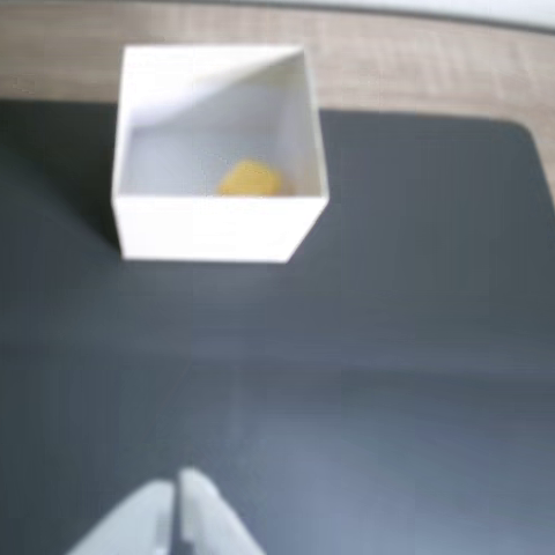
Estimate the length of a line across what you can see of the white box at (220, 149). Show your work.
Actual size ≈ 19.3 cm
Endpoints: (220, 45), (220, 260)
Size in pixels = 260 − 45 = 215 px
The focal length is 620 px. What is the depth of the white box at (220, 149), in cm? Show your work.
Depth = focal length × actual size / size in pixels = 620 × 19.3 / 215 = 55.7 cm
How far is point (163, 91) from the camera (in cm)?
59.7
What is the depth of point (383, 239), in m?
0.608
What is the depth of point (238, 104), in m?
0.617
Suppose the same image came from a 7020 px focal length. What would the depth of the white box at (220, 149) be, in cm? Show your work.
Depth = focal length × actual size / size in pixels = 7020 × 19.3 / 215 = 630.2 cm
